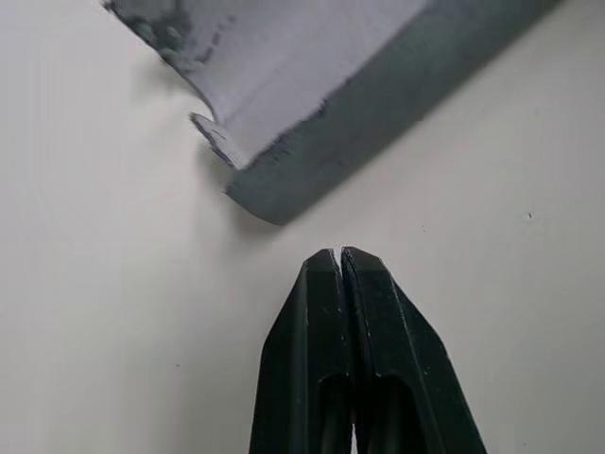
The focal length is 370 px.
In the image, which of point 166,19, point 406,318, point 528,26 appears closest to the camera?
point 406,318

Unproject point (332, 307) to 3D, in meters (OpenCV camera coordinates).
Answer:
(0.006, 0.015, 0.069)

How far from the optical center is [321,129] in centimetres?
12.0

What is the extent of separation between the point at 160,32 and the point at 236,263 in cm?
10.1

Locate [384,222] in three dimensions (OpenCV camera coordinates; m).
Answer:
(0.028, -0.002, 0.127)

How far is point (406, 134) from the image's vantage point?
129mm

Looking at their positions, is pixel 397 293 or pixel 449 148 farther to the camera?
pixel 449 148

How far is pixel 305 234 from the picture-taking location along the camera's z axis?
5.45 inches

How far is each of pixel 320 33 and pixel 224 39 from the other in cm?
4.2

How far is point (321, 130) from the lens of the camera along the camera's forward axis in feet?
0.394

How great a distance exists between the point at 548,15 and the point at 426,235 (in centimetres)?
7.9

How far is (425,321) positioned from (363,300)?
0.039ft

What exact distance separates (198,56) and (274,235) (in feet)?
0.287

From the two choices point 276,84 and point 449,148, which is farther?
point 276,84

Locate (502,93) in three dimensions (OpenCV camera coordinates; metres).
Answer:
(0.064, -0.044, 0.119)

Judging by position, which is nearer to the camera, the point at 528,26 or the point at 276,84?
the point at 528,26

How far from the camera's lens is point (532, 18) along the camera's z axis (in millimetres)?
117

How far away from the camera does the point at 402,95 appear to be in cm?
12.4

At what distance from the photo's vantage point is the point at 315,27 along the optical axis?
15.3 centimetres

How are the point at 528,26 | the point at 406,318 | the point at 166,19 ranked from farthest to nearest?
the point at 166,19 > the point at 528,26 > the point at 406,318

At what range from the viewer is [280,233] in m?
0.143

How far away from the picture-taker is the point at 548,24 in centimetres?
11.5

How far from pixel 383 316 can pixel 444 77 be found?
0.094m
